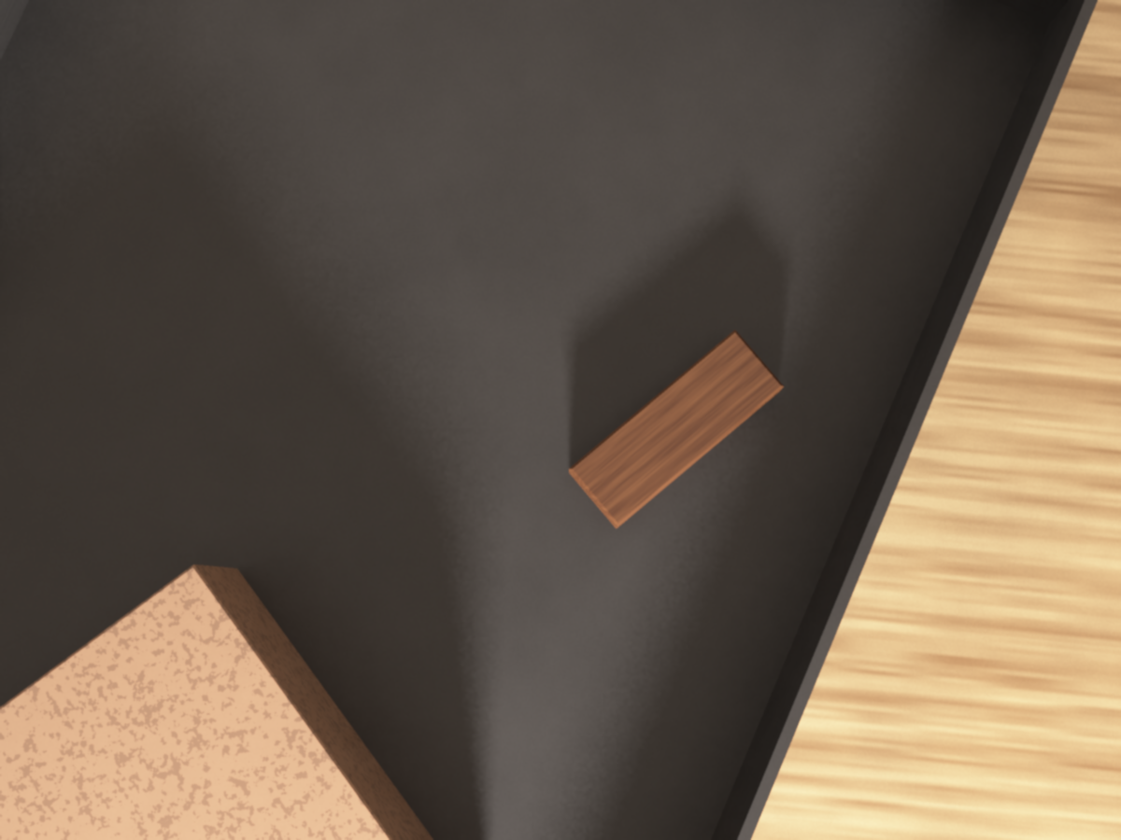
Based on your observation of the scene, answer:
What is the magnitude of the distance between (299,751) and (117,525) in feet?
0.477

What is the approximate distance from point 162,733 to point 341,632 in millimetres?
102

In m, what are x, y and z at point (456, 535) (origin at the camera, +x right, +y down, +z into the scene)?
(-0.042, 0.046, 0.709)

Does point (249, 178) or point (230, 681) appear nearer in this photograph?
point (230, 681)

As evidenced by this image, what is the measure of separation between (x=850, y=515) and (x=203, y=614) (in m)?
0.251

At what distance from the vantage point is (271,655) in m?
0.645

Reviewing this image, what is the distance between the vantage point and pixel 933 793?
700 millimetres

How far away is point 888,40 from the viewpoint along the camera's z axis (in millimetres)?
728

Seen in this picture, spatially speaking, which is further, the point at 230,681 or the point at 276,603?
the point at 276,603

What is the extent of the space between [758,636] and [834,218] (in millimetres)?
172

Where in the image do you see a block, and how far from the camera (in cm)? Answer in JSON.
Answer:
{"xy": [675, 428], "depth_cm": 68.7}

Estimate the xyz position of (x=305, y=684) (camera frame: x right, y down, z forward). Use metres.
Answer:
(-0.096, 0.100, 0.671)

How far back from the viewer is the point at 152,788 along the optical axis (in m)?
0.619

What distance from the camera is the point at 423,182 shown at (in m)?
0.724

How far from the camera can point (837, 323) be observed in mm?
716

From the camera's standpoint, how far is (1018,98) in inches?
28.53

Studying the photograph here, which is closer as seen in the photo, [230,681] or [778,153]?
[230,681]

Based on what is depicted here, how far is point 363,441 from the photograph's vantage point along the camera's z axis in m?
0.713
